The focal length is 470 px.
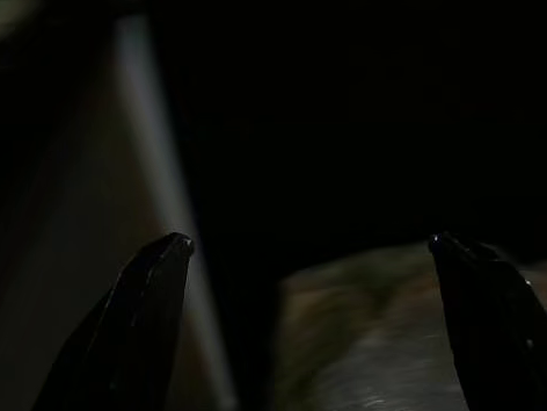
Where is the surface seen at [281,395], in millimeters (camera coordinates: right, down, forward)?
(7, 168, 423)

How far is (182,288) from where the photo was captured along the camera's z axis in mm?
107

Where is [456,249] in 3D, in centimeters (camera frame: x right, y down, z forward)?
(4.1, 1.0, 10.5)

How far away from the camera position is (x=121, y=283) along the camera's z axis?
0.289 ft

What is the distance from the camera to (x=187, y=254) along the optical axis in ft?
0.37

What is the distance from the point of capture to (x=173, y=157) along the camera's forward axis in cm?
62.1

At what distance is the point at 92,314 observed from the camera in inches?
3.23

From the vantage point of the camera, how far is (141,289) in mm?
85

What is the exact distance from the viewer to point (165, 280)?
0.10m

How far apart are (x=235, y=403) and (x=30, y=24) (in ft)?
2.19

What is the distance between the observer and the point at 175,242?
0.10m

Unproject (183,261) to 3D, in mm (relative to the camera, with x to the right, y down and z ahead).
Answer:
(-20, 13, 108)

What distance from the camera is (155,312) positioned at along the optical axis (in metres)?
0.09
